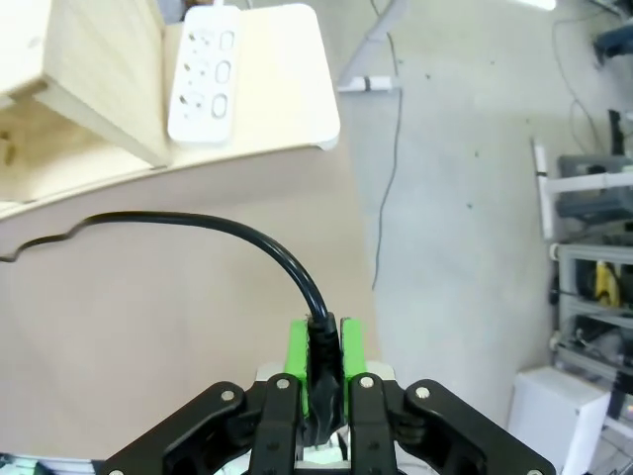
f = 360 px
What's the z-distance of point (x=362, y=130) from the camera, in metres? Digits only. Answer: 1.42
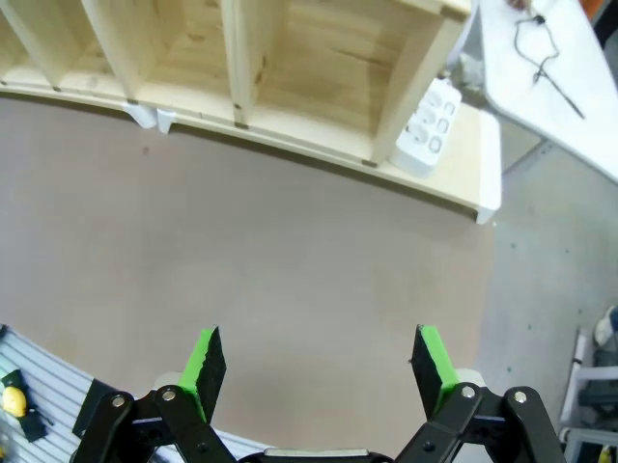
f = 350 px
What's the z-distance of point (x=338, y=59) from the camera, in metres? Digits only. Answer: 0.52
